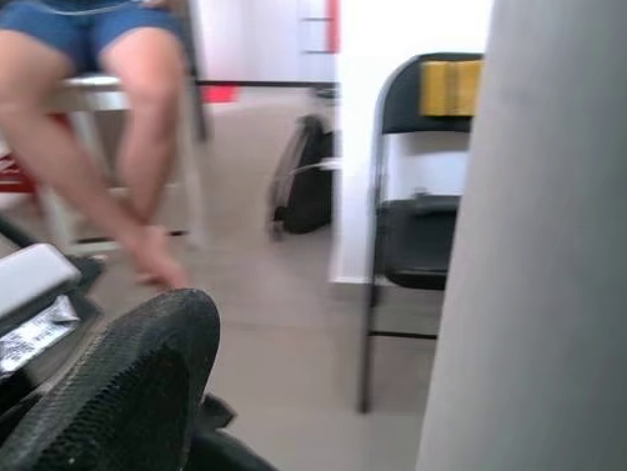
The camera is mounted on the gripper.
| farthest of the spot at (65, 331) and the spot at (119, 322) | the spot at (65, 331) |
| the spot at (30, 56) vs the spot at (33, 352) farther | the spot at (30, 56) |
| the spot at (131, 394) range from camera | 6.6 cm |
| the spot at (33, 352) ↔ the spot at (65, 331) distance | 0.9 cm |
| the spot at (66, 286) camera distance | 13.0 cm |
